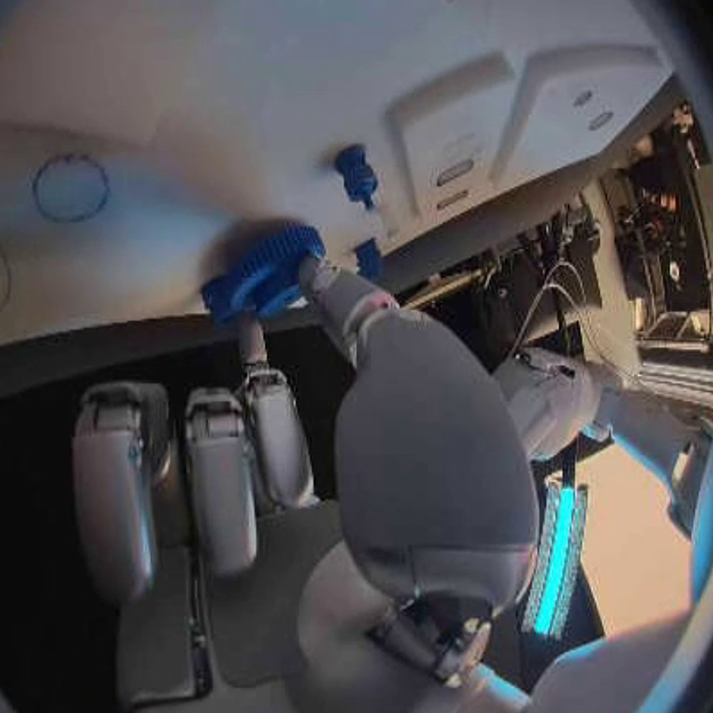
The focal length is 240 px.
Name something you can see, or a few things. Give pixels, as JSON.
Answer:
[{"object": "gear", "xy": [266, 269]}]

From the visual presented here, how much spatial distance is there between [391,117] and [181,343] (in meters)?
0.248

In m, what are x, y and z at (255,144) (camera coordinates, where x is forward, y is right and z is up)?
(0.063, -0.031, 0.056)

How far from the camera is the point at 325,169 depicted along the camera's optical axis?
0.092 metres

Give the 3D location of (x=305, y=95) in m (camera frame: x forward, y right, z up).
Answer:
(0.055, -0.013, 0.063)

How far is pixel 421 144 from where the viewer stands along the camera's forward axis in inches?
3.49

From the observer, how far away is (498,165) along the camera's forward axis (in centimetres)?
13.1

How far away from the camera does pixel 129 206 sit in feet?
0.165

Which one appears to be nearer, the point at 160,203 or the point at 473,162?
the point at 160,203

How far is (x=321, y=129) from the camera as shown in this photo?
0.071m

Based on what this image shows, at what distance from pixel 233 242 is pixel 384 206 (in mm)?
96

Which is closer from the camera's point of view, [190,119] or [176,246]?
[190,119]

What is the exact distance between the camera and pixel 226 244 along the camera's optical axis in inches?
4.11

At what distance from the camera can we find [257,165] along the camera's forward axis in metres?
0.072

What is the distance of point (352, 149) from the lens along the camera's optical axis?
8.7 cm

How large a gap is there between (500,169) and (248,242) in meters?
0.172

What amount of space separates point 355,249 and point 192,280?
129 mm
